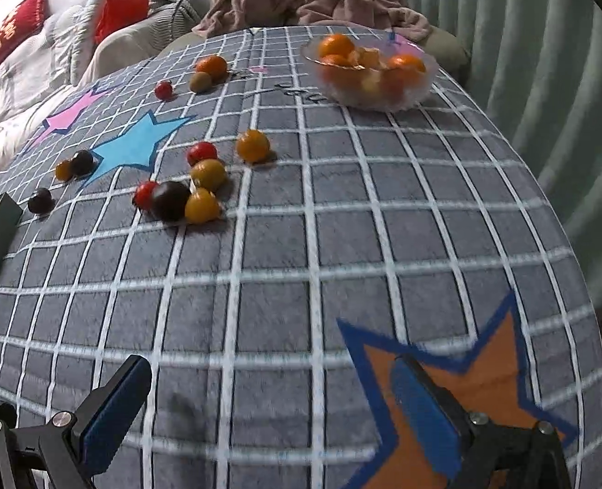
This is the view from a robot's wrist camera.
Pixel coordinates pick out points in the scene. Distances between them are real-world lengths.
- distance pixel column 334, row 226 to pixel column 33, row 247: 0.249 meters.
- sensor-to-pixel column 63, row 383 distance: 0.106 meters.
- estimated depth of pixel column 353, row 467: 0.089 meters.
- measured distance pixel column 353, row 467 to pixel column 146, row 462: 0.094 meters.
